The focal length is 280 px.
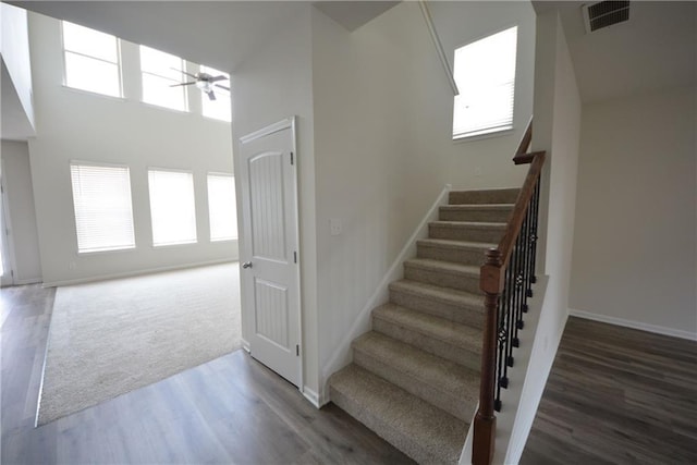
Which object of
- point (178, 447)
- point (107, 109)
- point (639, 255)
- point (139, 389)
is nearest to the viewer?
point (178, 447)

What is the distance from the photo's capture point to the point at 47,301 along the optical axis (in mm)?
4430

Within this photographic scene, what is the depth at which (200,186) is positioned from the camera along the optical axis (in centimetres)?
714

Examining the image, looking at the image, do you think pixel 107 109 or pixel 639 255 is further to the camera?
pixel 107 109

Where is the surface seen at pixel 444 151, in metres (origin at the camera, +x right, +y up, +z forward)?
(1.19, 1.00, 3.48)

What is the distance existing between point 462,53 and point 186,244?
7046 millimetres

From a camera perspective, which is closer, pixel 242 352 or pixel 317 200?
pixel 317 200

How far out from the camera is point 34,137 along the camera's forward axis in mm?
4961

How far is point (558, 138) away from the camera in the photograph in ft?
7.35

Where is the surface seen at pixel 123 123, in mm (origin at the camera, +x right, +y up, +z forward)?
(-4739, 2295, 5926)

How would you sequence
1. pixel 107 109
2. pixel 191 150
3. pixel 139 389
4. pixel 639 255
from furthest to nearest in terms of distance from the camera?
1. pixel 191 150
2. pixel 107 109
3. pixel 639 255
4. pixel 139 389

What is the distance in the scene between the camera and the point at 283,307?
2342mm

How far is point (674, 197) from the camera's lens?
3.17m

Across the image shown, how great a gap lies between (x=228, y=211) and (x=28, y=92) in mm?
4105

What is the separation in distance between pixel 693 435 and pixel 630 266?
2189 millimetres

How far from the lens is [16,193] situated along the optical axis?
5.21 metres

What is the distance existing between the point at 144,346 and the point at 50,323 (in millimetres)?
1696

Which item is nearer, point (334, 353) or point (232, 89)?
point (334, 353)

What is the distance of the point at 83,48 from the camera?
5512 millimetres

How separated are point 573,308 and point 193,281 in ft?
21.2

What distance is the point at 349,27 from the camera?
2.13 meters

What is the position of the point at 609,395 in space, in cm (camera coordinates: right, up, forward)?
(208, -130, 224)

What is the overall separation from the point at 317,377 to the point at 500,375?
1.24 metres
